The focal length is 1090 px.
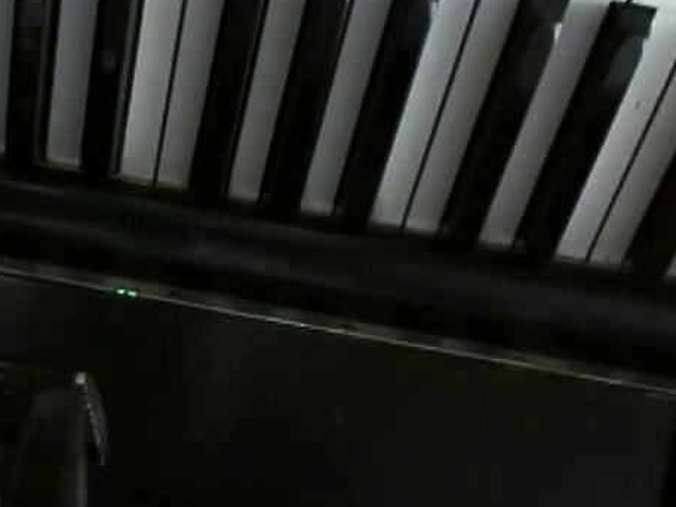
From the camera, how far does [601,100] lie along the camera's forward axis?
15.31 inches

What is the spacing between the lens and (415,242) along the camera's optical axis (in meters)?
0.420

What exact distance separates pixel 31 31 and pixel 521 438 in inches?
8.51

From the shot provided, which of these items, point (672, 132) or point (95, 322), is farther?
point (672, 132)

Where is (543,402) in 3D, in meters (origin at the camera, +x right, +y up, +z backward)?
(0.069, -0.051, -0.386)

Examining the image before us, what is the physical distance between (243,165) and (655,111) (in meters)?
0.143

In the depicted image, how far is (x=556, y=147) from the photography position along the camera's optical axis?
15.81 inches

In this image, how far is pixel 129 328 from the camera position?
35.4 cm

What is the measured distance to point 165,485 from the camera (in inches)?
13.53

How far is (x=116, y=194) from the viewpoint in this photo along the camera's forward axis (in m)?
0.396

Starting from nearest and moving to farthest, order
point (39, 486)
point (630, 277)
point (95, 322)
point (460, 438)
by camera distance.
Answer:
point (39, 486) → point (95, 322) → point (460, 438) → point (630, 277)

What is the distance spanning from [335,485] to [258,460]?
0.028 meters

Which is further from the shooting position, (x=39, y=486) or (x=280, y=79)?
(x=280, y=79)

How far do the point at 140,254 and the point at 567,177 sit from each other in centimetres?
15.4

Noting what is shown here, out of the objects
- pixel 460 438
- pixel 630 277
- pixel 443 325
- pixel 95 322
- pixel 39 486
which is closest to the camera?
pixel 39 486

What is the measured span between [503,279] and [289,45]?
117 mm

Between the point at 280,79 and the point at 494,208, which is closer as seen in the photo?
the point at 280,79

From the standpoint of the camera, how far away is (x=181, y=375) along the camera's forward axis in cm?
35.2

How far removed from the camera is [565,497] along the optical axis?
15.02 inches

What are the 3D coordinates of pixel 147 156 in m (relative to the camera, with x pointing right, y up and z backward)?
(-0.071, 0.036, -0.399)

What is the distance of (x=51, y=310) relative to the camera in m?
0.347

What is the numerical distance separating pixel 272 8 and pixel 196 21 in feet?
0.085

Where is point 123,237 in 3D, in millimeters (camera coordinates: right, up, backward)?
(-77, 6, -387)
